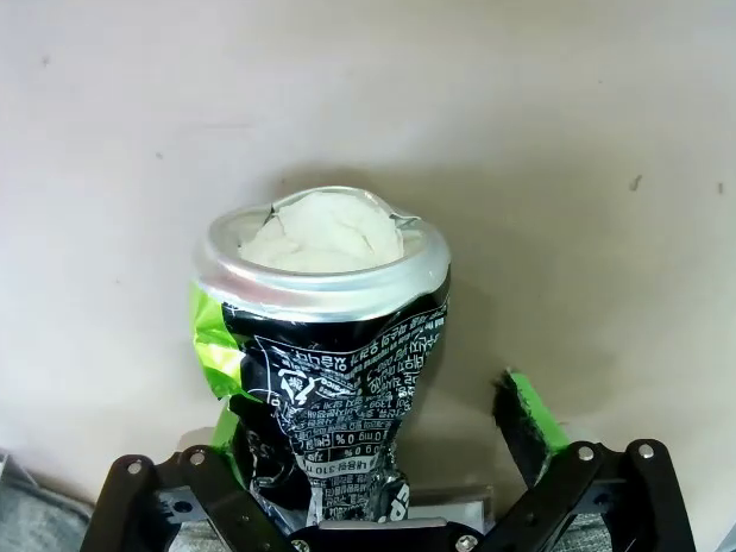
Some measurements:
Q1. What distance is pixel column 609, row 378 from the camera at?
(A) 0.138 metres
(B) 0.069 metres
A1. (A) 0.138 metres

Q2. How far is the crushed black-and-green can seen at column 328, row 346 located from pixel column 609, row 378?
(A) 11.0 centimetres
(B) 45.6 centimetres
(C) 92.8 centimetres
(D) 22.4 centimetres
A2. (A) 11.0 centimetres

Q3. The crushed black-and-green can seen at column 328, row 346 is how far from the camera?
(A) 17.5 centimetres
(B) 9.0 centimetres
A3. (B) 9.0 centimetres

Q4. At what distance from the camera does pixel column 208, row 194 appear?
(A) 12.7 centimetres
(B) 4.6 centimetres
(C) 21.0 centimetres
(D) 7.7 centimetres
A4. (A) 12.7 centimetres

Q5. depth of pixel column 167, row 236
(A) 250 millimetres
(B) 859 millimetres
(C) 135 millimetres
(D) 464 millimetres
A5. (C) 135 millimetres

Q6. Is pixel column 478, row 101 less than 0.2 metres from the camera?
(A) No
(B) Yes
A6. (B) Yes

